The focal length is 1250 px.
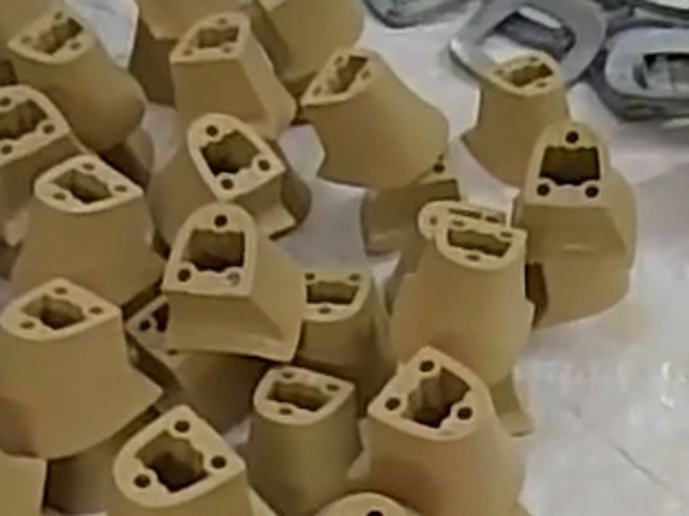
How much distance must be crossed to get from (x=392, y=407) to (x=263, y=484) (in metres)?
0.060

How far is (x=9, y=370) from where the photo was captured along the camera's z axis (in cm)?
37.9

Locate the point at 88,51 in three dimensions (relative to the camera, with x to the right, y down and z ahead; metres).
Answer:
(-0.095, -0.076, 0.478)

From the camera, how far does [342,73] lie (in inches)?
18.22

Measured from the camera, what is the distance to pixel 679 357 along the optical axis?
0.435 meters

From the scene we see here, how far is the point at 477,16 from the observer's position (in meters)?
0.581

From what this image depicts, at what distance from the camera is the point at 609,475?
40.4 centimetres

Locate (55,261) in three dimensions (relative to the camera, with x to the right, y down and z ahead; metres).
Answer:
(-0.095, 0.002, 0.418)

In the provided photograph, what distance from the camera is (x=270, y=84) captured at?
1.587 feet

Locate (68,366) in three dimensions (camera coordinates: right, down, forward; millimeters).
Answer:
(-83, 33, 377)

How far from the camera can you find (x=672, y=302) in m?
0.455

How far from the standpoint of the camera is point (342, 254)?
0.491m

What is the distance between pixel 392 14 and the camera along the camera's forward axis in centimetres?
59.0
